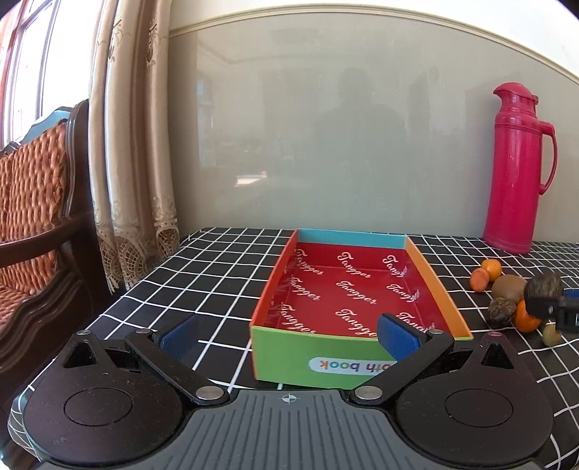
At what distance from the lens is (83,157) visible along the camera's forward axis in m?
0.533

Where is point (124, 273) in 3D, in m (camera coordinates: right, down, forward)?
(-0.392, 0.058, 0.557)

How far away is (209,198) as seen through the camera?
2.145 ft

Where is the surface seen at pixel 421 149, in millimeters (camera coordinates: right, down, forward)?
(299, -229, 533)

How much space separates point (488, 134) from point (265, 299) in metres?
0.651

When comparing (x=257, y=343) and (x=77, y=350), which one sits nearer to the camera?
(x=77, y=350)

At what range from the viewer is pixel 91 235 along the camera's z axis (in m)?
0.566

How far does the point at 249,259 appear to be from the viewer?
0.445 metres

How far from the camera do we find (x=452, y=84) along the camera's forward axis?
1.507ft

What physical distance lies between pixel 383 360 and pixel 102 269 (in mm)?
721

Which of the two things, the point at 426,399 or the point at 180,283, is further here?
the point at 180,283

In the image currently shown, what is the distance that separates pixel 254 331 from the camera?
0.181 m

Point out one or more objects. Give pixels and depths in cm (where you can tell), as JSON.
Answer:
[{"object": "flask", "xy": [516, 170]}, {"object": "box", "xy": [362, 307], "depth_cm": 30.4}]

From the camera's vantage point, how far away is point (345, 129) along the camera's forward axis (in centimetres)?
54.9

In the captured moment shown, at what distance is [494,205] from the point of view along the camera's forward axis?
1.571 feet

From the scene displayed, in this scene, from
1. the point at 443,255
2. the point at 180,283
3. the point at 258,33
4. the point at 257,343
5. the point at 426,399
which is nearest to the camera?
the point at 426,399

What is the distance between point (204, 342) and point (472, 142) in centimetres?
67.4

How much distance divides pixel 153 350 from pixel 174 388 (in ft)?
0.069
